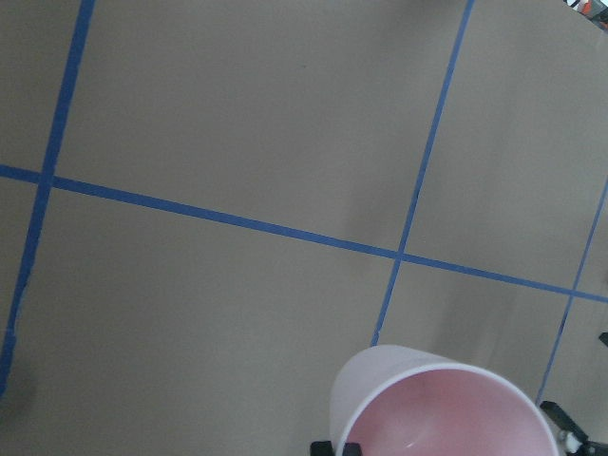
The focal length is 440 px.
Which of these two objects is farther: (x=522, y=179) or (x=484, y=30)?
(x=522, y=179)

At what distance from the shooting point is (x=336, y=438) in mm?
194

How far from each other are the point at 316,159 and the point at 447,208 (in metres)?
0.217

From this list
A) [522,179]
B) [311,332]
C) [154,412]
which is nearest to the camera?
[154,412]

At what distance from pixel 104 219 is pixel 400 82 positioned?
36.2 centimetres

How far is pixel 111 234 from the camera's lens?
0.417 meters

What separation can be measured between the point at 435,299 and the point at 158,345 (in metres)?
0.381

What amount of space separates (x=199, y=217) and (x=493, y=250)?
1.472 feet

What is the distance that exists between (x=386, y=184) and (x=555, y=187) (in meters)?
0.334

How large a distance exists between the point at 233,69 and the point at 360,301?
0.318 metres

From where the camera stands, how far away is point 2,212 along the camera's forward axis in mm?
373

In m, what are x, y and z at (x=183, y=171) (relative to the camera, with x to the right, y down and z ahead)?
(-0.119, -0.058, 0.435)

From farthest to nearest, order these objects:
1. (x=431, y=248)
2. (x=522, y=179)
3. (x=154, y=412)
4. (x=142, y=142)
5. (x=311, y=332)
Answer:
(x=522, y=179), (x=431, y=248), (x=311, y=332), (x=154, y=412), (x=142, y=142)

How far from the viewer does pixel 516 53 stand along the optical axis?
1.978 feet

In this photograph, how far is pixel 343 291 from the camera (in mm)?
554

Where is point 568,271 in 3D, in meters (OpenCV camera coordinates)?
(0.458, 0.071, 0.765)

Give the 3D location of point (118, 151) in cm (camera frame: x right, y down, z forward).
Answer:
(-17.1, -7.2, 40.5)

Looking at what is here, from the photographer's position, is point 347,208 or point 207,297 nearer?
point 207,297

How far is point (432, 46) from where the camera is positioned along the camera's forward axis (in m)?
0.538

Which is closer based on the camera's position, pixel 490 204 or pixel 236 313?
pixel 236 313

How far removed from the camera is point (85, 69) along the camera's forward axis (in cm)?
37.9

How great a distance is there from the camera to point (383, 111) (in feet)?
1.724

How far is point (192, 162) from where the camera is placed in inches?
17.21
